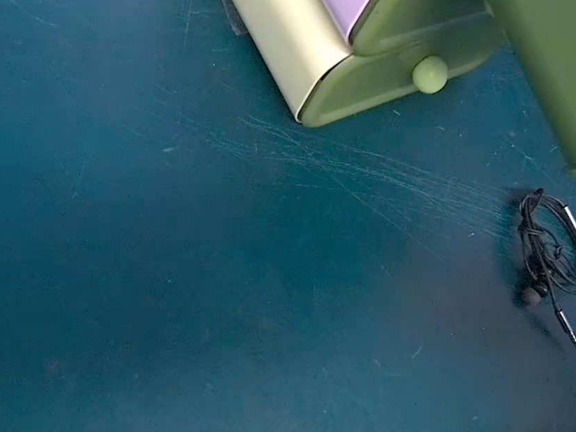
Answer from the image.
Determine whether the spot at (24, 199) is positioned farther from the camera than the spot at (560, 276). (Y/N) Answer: N
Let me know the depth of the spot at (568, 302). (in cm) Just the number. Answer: 34.3
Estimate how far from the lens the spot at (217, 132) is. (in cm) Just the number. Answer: 29.4
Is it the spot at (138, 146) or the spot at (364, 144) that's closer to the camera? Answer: spot at (138, 146)
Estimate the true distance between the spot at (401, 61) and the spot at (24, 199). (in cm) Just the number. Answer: 22.6
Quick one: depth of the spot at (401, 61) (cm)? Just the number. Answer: 28.6
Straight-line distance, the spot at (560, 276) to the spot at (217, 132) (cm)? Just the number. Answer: 26.7
